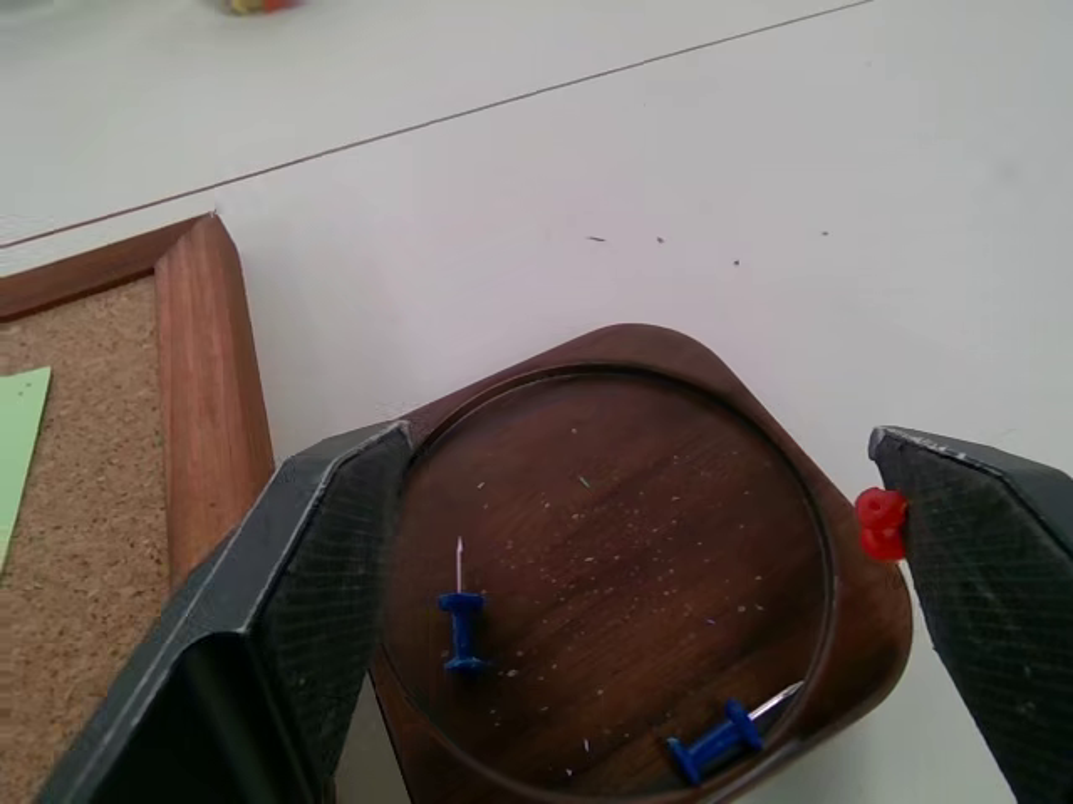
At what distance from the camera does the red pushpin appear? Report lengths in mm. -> I'd say 97 mm.
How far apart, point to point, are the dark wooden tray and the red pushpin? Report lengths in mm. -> Somewhere around 74 mm.
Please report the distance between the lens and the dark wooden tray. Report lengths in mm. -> Its depth is about 158 mm.
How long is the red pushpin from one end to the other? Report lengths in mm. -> Best guess, 11 mm.
